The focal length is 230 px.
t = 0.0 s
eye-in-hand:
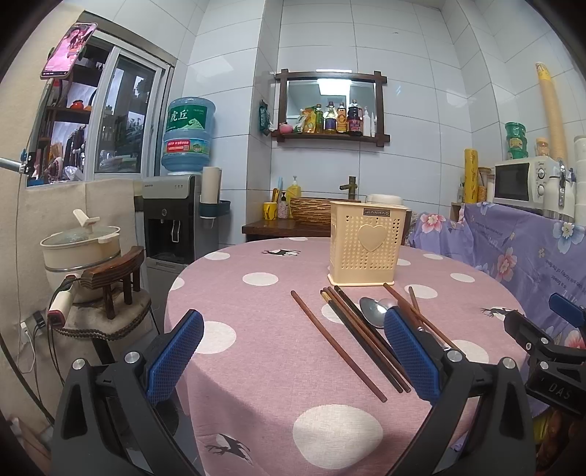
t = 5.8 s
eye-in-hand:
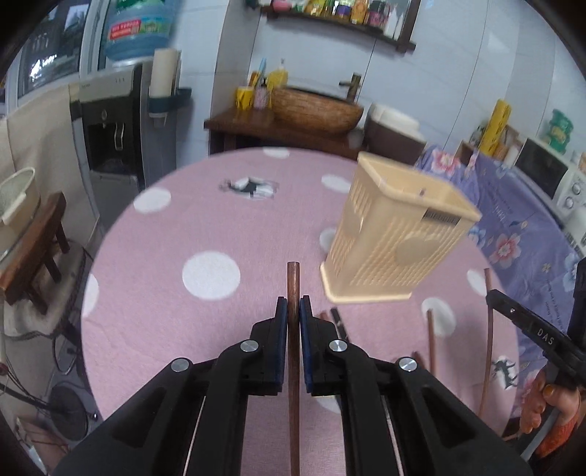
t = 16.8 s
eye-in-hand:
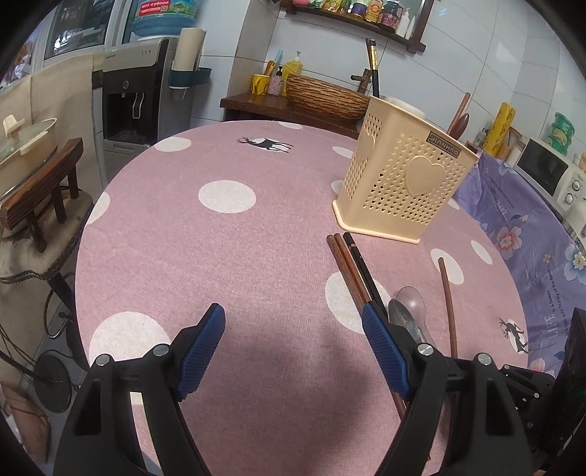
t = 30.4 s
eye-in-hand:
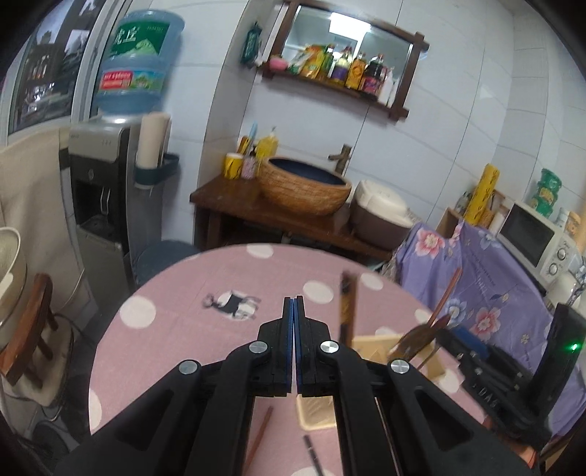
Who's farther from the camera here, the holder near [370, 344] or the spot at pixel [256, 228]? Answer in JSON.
{"value": "spot at pixel [256, 228]"}
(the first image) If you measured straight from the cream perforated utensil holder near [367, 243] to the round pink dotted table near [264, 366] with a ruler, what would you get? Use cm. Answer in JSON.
{"value_cm": 28.1}
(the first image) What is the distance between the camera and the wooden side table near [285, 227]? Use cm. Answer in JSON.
{"value_cm": 108.1}
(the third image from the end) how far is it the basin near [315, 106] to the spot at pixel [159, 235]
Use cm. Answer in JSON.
{"value_cm": 65.7}
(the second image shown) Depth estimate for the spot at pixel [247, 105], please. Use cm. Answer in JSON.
{"value_cm": 89.6}
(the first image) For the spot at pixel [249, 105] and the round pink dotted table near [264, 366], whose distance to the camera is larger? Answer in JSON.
{"value": "spot at pixel [249, 105]"}
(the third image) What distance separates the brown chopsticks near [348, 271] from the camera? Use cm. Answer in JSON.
{"value_cm": 21.1}
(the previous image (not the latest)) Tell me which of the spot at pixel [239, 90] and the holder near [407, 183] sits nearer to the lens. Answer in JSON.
{"value": "holder near [407, 183]"}
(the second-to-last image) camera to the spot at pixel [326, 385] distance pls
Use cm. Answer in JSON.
{"value_cm": 13.4}
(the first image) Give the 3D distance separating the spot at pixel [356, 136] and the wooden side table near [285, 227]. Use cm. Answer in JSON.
{"value_cm": 73.9}
